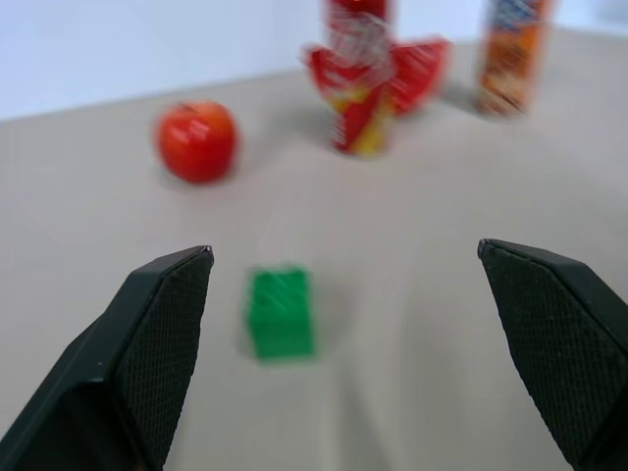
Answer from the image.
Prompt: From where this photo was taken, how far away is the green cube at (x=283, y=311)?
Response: About 184 mm.

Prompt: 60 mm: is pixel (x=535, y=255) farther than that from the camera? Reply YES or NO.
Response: YES

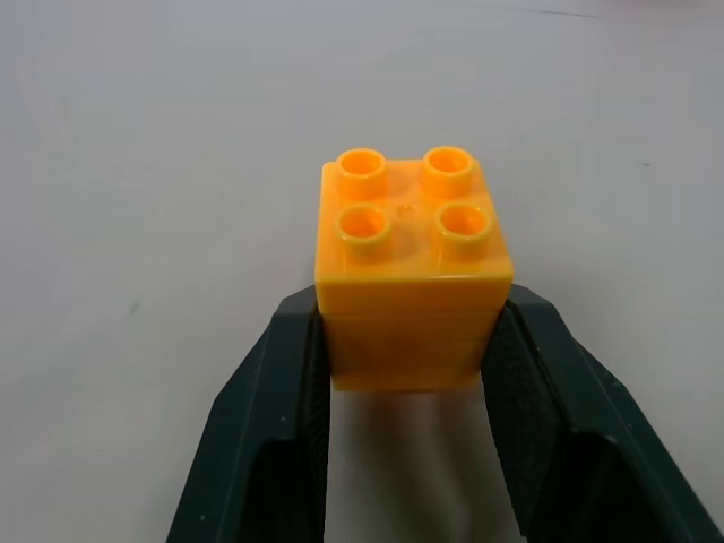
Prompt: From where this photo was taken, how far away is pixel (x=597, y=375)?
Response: About 63 mm.

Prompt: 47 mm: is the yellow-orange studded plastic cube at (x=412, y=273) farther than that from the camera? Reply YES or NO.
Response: YES

